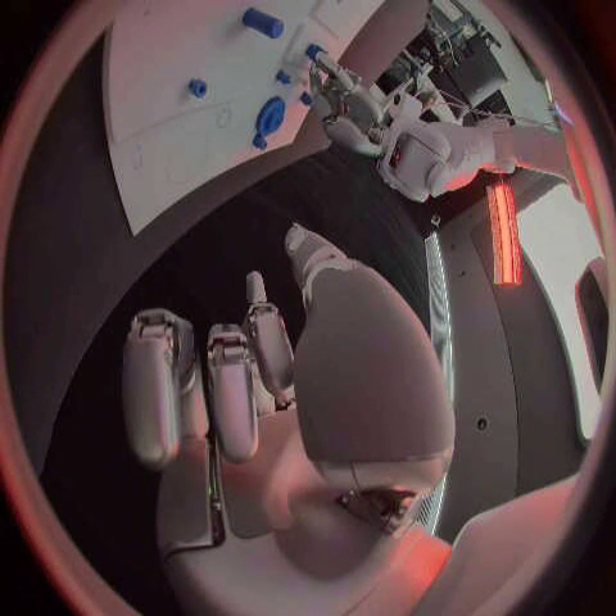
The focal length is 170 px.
<question>So how far is the spot at pixel column 227, row 125 from the spot at pixel column 180, row 207? Answer in centimeters. No need to be exact. Say it as you would aloud.</question>
<answer>Twelve centimetres.</answer>
<question>Measured from the camera, is the spot at pixel column 212, row 135 farther than the spot at pixel column 256, row 177? Return a boolean.</question>
<answer>False</answer>
<question>14 centimetres: is the spot at pixel column 166, row 214 farther than that from the camera? Return a boolean.</question>
<answer>True</answer>
<question>depth of the spot at pixel column 179, row 198
Answer in centimeters. No need to be exact. Say it as you would aloud.</question>
<answer>Eighteen centimetres.</answer>
